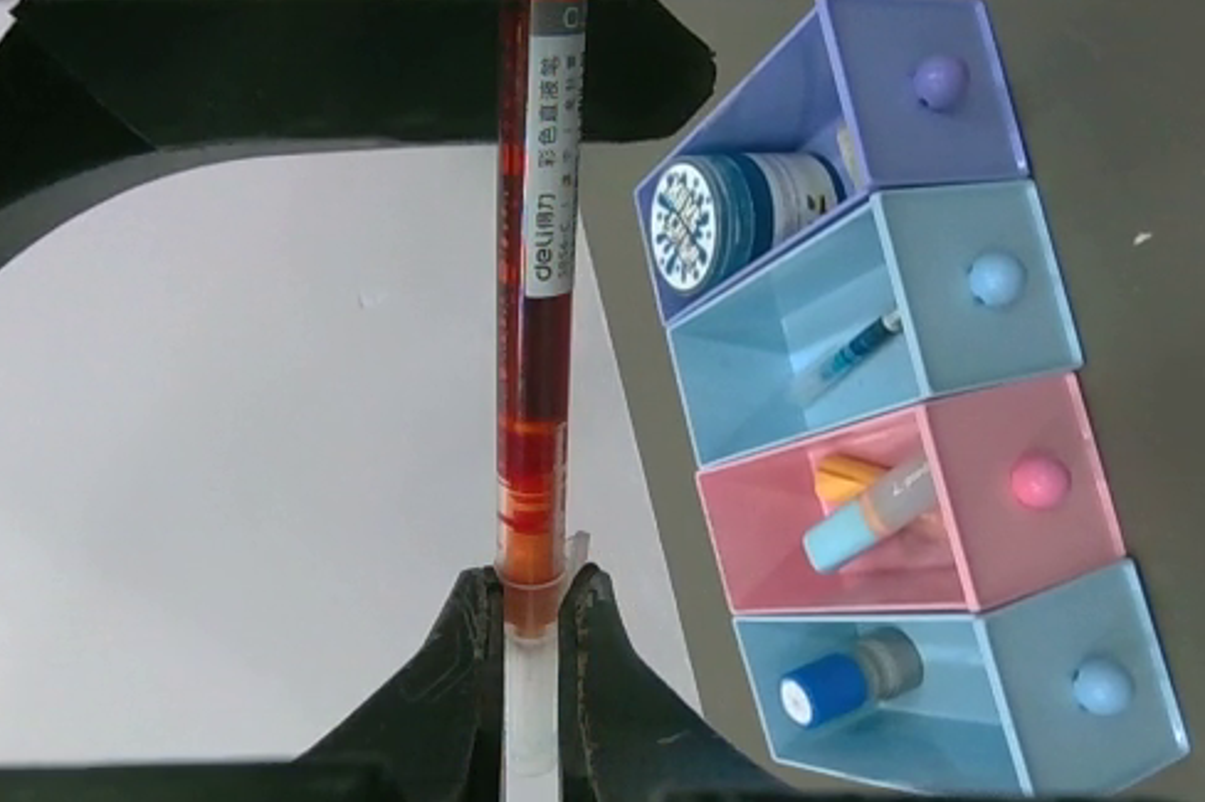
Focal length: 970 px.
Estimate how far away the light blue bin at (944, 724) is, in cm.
42.9
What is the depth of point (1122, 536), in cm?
35.4
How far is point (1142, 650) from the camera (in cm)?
34.5
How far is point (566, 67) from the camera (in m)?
0.10
